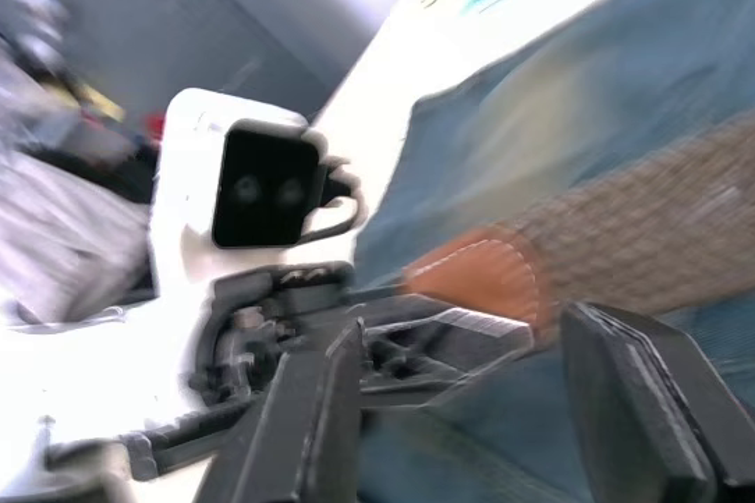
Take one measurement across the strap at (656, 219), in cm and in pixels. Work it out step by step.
Real size ≈ 3.7 cm
Edge pixels: (638, 161), (684, 305)
Size in the image = √((684 − 638)² + (305 − 161)²) = 151 px
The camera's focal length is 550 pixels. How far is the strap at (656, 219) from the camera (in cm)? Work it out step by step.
Depth = focal length × real size ÷ size in the image = 550 × 3.7 ÷ 151 = 13.5 cm
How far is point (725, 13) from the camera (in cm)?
29.8
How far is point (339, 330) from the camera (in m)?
0.085
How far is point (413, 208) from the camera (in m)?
0.374
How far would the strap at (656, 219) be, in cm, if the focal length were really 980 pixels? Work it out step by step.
Depth = focal length × real size ÷ size in the image = 980 × 3.7 ÷ 151 = 24.0 cm
